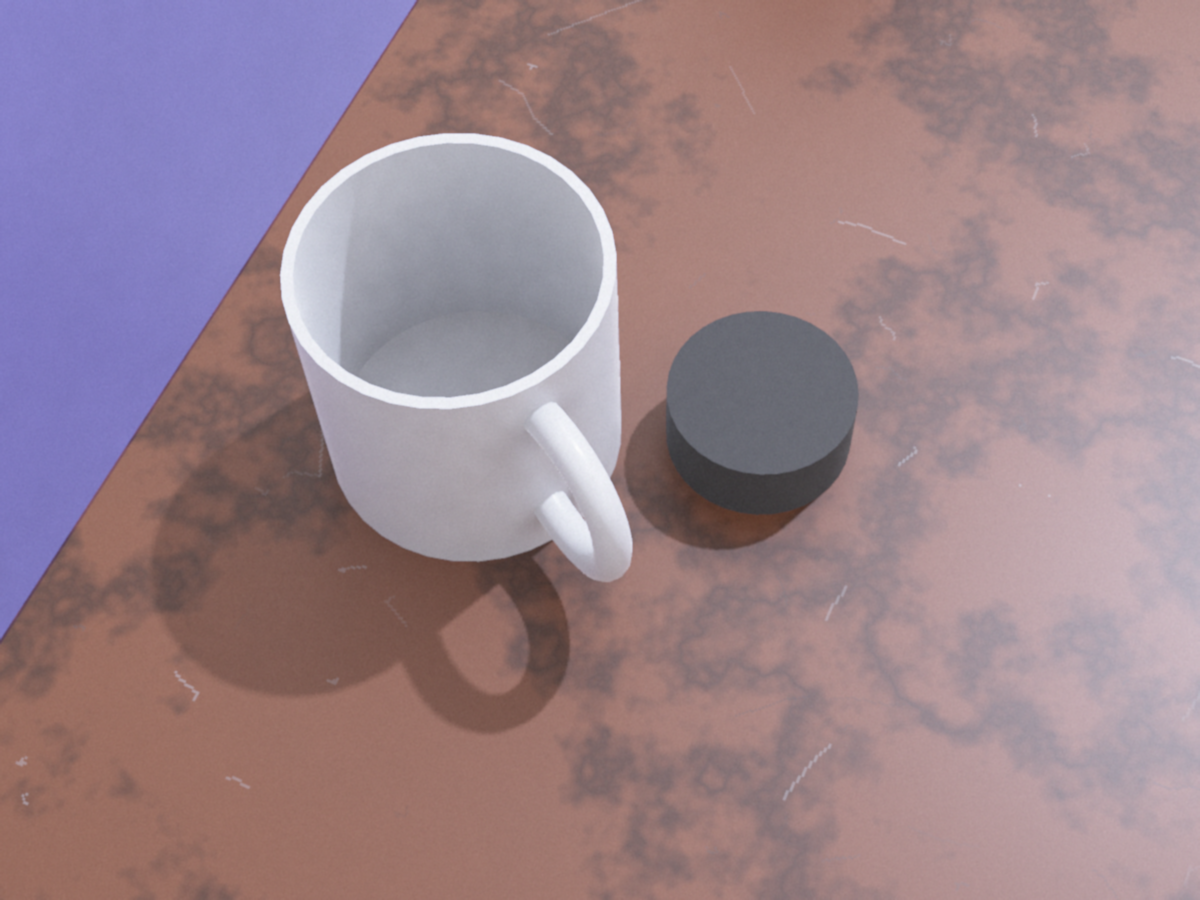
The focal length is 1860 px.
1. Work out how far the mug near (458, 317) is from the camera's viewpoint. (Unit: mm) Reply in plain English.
Roughly 556 mm from the viewpoint.
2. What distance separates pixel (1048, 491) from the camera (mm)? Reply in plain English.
Pixel (1048, 491) sits about 527 mm away.
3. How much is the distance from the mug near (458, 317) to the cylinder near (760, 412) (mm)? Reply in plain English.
They're about 101 mm apart.
